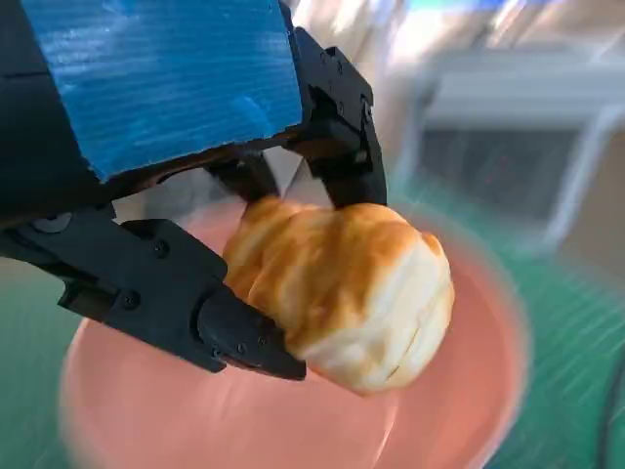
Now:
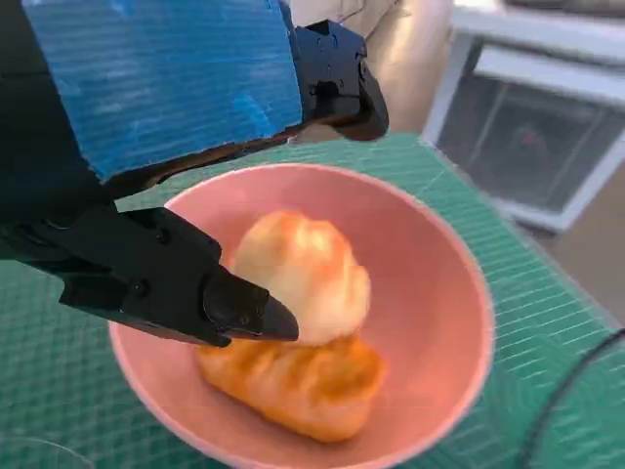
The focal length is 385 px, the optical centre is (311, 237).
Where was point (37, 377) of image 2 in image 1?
out of view
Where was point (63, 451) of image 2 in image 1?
out of view
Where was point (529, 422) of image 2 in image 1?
[590, 442]
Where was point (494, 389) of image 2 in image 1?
[537, 409]
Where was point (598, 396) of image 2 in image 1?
out of view
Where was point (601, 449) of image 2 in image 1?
out of view
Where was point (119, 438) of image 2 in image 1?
out of view
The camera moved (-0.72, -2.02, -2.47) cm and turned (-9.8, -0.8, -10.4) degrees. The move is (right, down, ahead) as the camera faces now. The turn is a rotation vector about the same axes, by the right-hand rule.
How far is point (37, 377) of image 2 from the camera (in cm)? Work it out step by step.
In image 1: out of view, so can't triangulate
Depth ~ 24.5 cm
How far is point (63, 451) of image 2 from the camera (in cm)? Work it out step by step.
In image 1: out of view, so can't triangulate
Depth ~ 21.7 cm
